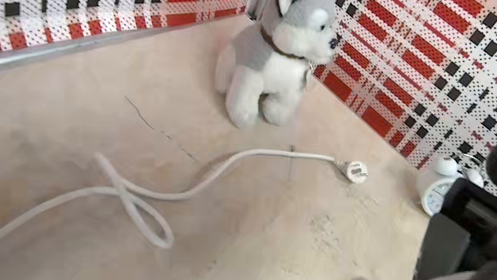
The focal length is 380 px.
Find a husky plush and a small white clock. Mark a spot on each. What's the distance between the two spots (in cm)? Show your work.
Husky plush: pixel (270, 58), depth ≈ 56.0 cm
Small white clock: pixel (439, 175), depth ≈ 60.9 cm
Gap across the image ≈ 31.5 cm
Depth gap = 60.9 − 56.0 = 4.9 cm
Total distance = √(gap across the image² + depth gap²) = √(31.5² + 4.9²) = 31.9 cm
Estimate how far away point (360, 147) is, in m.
0.70
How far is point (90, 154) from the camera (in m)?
0.46
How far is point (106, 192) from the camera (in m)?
0.43
